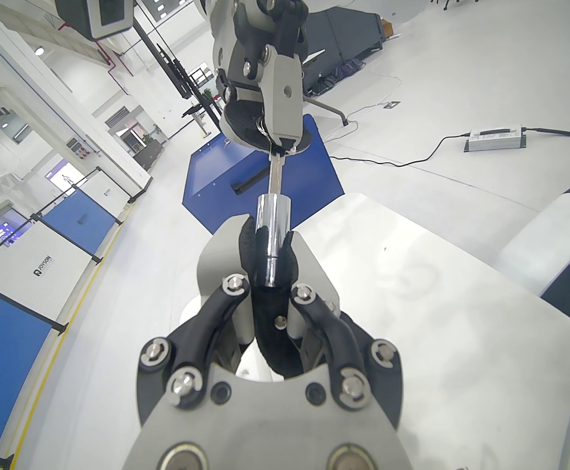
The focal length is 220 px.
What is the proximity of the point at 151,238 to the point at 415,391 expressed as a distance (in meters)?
3.445

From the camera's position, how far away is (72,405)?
1.461 meters

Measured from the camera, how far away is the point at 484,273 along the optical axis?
326 mm

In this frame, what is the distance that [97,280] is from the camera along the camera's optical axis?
3.001 m

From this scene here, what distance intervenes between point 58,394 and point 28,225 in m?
2.899

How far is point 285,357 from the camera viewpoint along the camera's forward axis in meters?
0.109

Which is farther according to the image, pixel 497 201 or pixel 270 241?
pixel 497 201

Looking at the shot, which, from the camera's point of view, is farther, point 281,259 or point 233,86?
point 233,86

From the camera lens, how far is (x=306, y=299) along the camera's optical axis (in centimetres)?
8.8

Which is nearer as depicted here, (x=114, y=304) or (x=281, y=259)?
(x=281, y=259)

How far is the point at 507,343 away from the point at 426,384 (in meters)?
0.110

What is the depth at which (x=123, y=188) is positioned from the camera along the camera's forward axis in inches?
216.61

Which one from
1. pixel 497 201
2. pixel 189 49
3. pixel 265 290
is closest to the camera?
pixel 265 290

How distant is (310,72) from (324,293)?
4444 mm

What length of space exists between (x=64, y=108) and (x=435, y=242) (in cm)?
663.3

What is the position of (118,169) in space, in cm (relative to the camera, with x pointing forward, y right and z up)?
(522.6, -418.4, 165.8)

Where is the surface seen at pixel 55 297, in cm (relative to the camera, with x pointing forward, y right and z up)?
(259.6, -305.9, -83.0)

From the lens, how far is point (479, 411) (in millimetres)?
230

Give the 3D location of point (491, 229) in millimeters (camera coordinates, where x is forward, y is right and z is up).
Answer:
(975, 907, 24)

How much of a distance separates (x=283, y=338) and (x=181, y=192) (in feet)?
13.591

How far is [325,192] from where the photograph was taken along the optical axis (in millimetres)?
670

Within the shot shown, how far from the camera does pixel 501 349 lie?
0.259 m

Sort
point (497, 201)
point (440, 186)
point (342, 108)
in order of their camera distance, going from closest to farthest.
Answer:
point (497, 201)
point (440, 186)
point (342, 108)
